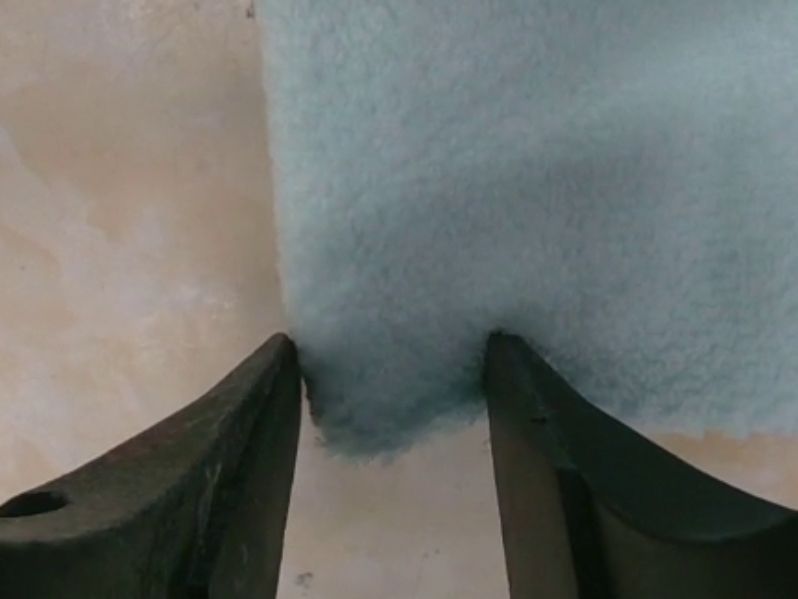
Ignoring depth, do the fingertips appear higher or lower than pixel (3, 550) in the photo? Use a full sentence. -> In the photo, the fingertips appear higher than pixel (3, 550).
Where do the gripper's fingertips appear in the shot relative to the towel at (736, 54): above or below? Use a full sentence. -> In the shot, the gripper's fingertips are below the towel at (736, 54).
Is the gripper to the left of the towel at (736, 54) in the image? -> yes
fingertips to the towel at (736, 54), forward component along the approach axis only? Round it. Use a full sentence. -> Measured along the approach axis, the fingertips are short of the towel at (736, 54) by 2 cm.
